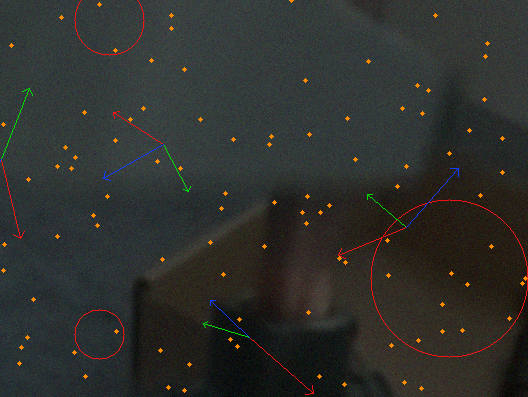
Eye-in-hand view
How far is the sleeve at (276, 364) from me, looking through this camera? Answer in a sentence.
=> The distance from the camera to the sleeve at (276, 364) is 0.103 meters.
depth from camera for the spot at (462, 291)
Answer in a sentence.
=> From the lens, the spot at (462, 291) is about 0.370 meters away.
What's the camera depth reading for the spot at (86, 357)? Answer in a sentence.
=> The spot at (86, 357) appears at a camera distance of 0.319 meters.
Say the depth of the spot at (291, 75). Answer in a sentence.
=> Relative to the camera, the spot at (291, 75) sits at a depth of 0.087 meters.
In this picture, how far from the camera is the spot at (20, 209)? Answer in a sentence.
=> In camera coordinates, the spot at (20, 209) has a depth of 0.398 meters.
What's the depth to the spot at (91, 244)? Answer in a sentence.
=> In this image, the depth of the spot at (91, 244) is roughly 0.380 meters.
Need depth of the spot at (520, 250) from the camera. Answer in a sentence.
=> By my estimate, the spot at (520, 250) is 0.360 meters from the camera.
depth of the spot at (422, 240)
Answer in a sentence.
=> Seen from the camera, the spot at (422, 240) lies at a depth of 0.390 meters.
